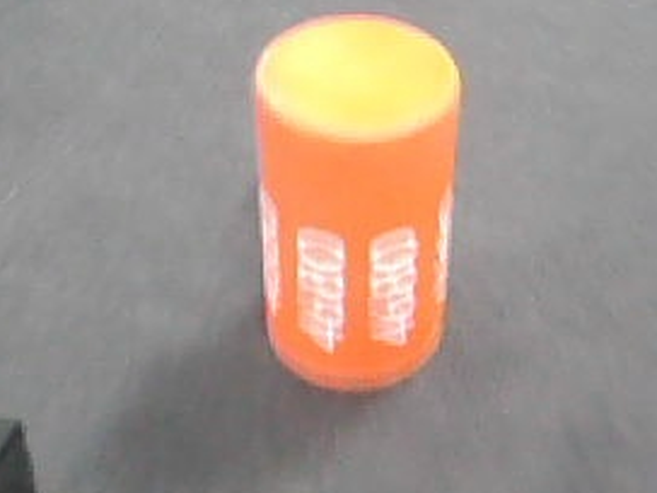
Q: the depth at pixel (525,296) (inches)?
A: 12.6 in, roughly.
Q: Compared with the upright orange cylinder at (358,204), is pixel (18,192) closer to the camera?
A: no
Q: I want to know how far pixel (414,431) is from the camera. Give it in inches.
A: It's 11.4 in away.
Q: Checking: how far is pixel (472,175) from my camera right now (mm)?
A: I'd say 355 mm.
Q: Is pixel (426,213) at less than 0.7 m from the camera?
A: yes
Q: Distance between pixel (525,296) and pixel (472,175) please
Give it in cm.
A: Estimated: 5.0 cm.
